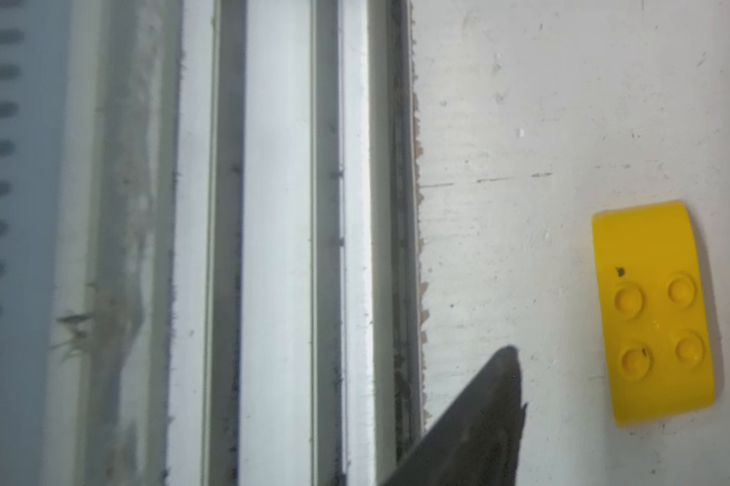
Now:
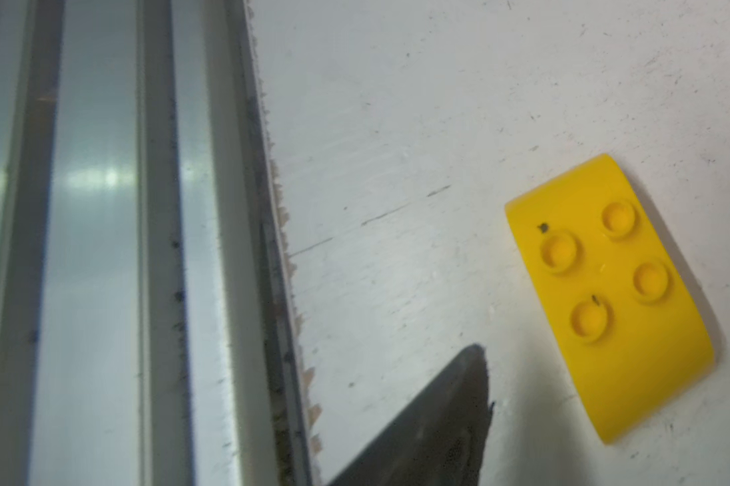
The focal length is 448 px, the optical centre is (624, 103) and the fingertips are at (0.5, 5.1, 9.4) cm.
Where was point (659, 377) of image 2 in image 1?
[669, 408]
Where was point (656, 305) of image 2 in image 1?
[687, 370]
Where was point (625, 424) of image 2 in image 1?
[634, 418]
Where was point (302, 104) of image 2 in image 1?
[443, 42]
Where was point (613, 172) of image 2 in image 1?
[685, 225]
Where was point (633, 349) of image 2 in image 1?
[659, 389]
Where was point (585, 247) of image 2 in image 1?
[648, 305]
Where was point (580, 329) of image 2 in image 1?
[626, 367]
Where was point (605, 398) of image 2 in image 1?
[628, 410]
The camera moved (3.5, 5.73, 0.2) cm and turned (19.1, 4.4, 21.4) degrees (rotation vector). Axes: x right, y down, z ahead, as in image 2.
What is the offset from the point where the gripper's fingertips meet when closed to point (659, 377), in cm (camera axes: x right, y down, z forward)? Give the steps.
Match in image 1: (669, 408)
Lens distortion: small
With the camera's turn undone = (669, 408) rotated by (-19.1, -4.4, -21.4) degrees = (823, 639)
Disparity in y = 639 - 377 = 262 px
Pixels from centre = 639 - 103 = 536 px
Depth = (focal length * move down - pixels from centre * move ahead) / disparity = (448 * 5.73 - 536 * 0.2) / 262 = (2567.04 - 107.2) / 262 = 2459.84 / 262 = 9.4 cm
Right of the camera: about 0.7 cm
Down from the camera: about 5.4 cm
From the fingertips = (right, down, depth) - fingertips = (0.7, 5.4, 9.4) - (0.5, 5.1, 9.4) = (0.2, 0.3, 0.0) cm
If I closed now, would that point be between the fingertips? yes
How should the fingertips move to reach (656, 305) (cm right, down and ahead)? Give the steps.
Match in image 1: (687, 370)
Lens distortion: small
With the camera's turn undone = (687, 370) rotated by (-19.1, -4.4, -21.4) degrees = (819, 567)
Disparity in y = 567 - 305 = 262 px
Pixels from centre = 567 - 103 = 464 px
Depth = (focal length * move down - pixels from centre * move ahead) / disparity = (448 * 5.73 - 464 * 0.2) / 262 = (2567.04 - 92.8) / 262 = 2474.24 / 262 = 9.4 cm
Right of the camera: about 0.7 cm
Down from the camera: about 4.0 cm
From the fingertips = (right, down, depth) - fingertips = (0.7, 4.0, 9.4) - (0.5, 5.1, 9.4) = (0.2, -1.1, 0.0) cm
If I closed now, would that point be between the fingertips? maybe
